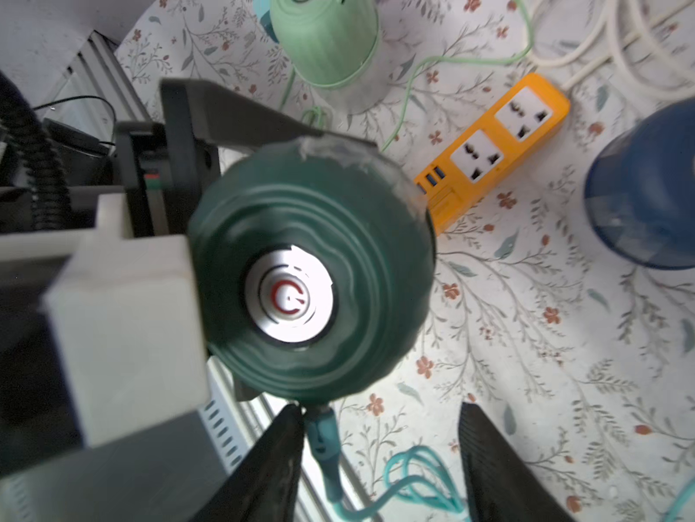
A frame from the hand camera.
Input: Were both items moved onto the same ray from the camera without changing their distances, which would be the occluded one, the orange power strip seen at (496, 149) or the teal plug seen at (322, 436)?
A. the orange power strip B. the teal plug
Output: A
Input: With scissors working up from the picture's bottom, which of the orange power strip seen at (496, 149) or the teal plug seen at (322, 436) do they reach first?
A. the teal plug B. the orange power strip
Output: A
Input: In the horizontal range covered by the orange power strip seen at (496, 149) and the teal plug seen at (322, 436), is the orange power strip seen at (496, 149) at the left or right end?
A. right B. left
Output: A
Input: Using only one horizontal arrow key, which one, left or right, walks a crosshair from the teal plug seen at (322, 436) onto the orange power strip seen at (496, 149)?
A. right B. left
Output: A
